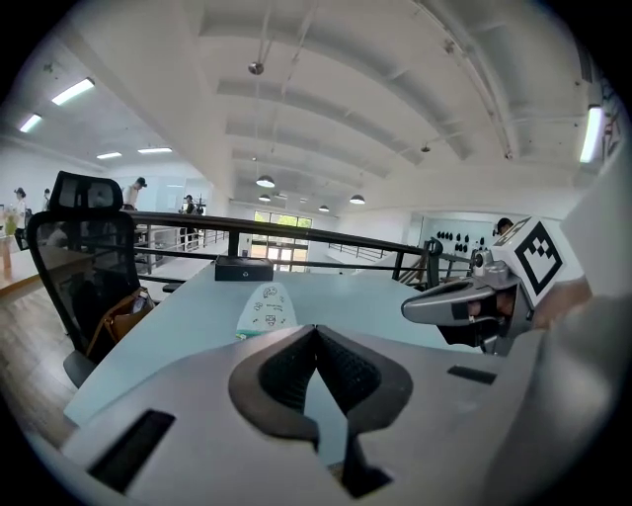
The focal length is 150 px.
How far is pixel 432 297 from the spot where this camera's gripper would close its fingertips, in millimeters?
127

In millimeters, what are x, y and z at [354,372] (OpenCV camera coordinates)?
(20, 62, 65)

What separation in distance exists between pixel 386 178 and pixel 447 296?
20.647 ft

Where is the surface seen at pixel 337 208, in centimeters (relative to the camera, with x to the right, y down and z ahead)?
(104.7, -208.6, 675.1)

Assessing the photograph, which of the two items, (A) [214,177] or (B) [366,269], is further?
(A) [214,177]

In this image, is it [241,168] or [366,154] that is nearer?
[366,154]

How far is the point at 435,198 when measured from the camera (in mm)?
3739

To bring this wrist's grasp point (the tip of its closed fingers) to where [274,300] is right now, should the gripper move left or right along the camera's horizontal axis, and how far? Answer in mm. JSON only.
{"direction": "left", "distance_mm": 118}

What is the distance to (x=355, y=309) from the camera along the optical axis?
505mm

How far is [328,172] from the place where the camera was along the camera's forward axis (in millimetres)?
5243

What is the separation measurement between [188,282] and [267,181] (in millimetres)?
4032

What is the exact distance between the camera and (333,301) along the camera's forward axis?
54.8 centimetres

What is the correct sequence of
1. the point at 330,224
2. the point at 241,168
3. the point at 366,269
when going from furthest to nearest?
the point at 330,224 > the point at 241,168 > the point at 366,269

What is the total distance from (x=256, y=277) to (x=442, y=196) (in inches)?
212.15

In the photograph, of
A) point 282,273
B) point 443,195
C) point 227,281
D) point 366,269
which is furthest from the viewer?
point 443,195

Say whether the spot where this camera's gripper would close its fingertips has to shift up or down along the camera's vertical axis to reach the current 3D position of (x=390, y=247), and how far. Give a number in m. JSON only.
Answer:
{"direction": "up", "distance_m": 0.099}

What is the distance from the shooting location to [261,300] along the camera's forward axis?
37.1cm

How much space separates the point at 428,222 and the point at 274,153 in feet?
20.852

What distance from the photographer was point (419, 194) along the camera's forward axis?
417.8 centimetres

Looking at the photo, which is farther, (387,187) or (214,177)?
(387,187)

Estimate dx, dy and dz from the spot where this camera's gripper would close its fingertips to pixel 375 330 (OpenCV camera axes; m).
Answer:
(0.168, 0.172, 0.276)

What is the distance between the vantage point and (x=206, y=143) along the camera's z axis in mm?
2601

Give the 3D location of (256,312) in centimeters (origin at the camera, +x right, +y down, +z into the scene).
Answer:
(-14.4, 14.8, 34.0)

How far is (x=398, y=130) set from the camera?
284.3cm

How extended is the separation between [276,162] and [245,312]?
5578 mm

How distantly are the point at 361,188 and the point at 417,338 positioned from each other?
666.6cm

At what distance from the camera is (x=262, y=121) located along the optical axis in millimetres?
3018
